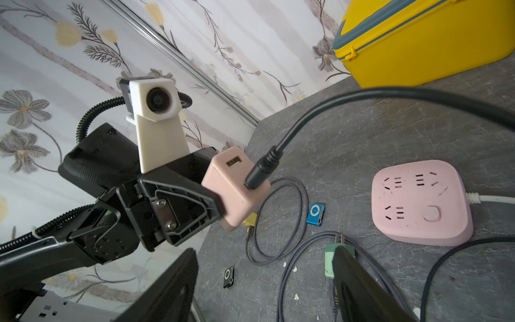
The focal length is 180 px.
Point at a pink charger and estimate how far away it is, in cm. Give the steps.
Location: (235, 189)
Edges: (210, 162), (252, 211)
Span in pixels = √((252 − 210)² + (211 − 162)²) = 65 px
Real span ≈ 4.2 cm
Distance from the camera = focal length × real span / span in pixels = 180 × 4.2 / 65 = 11.6 cm
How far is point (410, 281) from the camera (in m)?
0.223
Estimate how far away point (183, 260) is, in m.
0.086
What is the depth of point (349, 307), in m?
0.065
